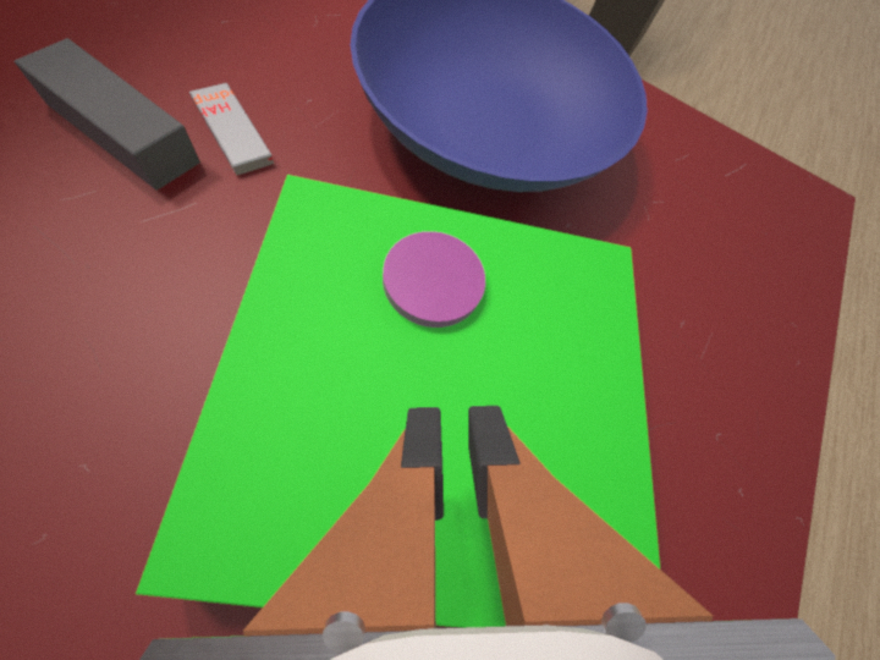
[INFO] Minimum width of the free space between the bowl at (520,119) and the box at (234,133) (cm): 6.4 cm
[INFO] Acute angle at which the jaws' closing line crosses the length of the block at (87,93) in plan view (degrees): 38 deg
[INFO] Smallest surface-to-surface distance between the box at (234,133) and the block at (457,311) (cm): 4.2 cm
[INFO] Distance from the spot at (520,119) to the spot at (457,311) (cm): 19.0 cm
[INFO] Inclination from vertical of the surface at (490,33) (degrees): 50 deg
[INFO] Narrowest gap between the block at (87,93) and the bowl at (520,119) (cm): 9.6 cm
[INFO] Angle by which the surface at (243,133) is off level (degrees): 0 deg
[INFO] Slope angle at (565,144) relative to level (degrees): 27 deg
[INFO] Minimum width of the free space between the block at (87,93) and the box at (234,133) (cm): 1.4 cm
